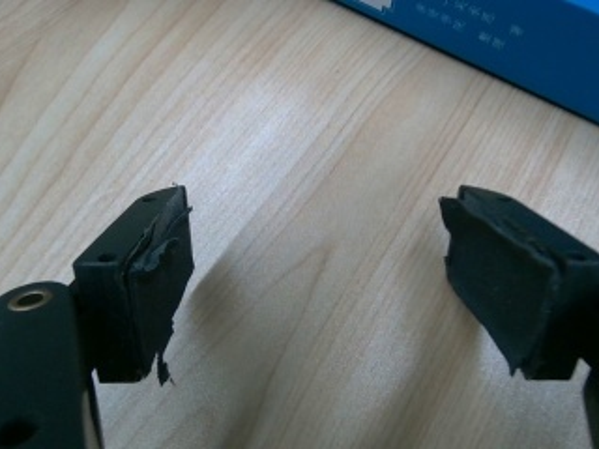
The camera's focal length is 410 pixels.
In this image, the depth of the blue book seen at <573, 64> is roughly 11 centimeters.
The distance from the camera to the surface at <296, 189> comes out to 12 centimeters.
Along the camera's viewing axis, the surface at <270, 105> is 13 centimeters out.
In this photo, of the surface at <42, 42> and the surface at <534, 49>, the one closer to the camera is the surface at <534, 49>.
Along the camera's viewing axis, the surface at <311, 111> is 13 centimeters out.
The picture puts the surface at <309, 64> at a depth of 14 centimeters.
